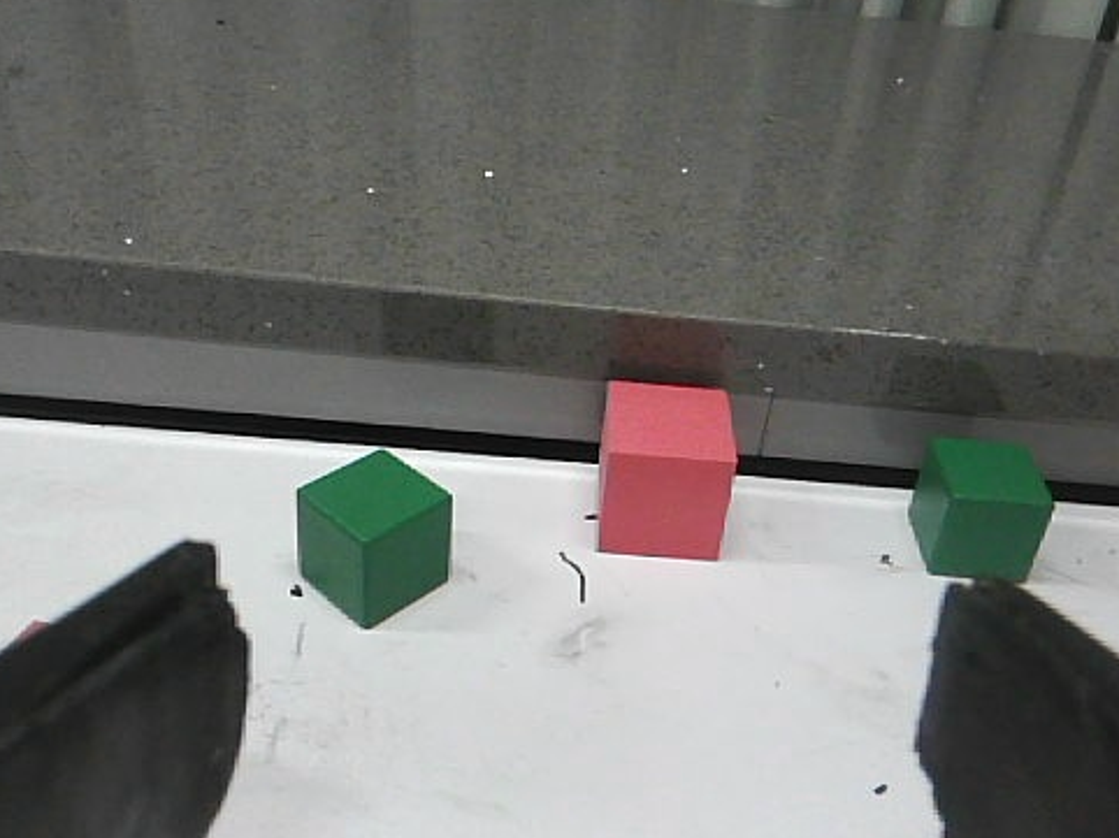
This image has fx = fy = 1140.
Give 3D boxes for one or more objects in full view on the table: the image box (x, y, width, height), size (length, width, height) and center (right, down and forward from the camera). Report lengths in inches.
1. green block: [297, 450, 156, 177], [1.9, 1.9, 1.9], [-3.1, 2.2, 19.6] in

